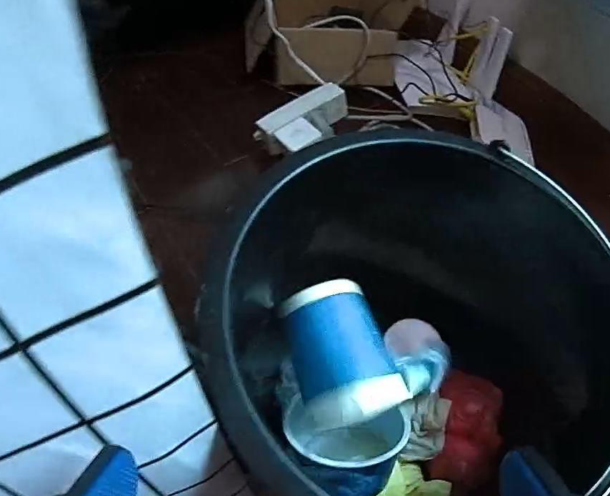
Input: Okay, how far behind the spot at pixel (227,387) does the spot at pixel (531,269) sit?
[1] 11.6 cm
[2] 22.4 cm
[3] 43.2 cm
[4] 83.1 cm
Output: [1]
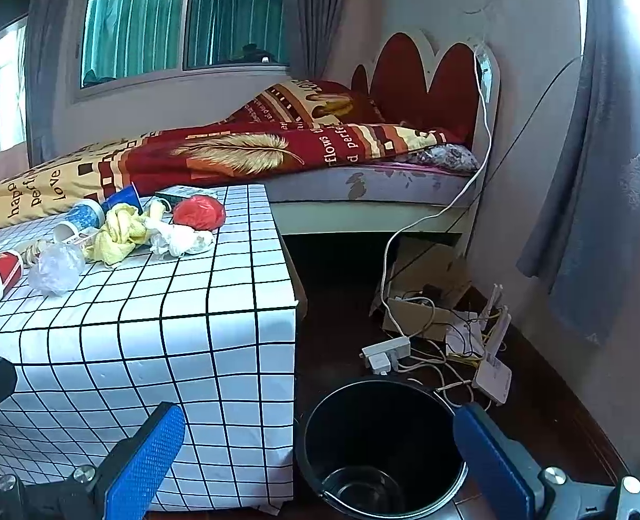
Input: Okay, how far behind the spot at pixel (311,102) does the spot at pixel (317,69) sit?
[1] 46.0 cm
[2] 32.2 cm
Output: [1]
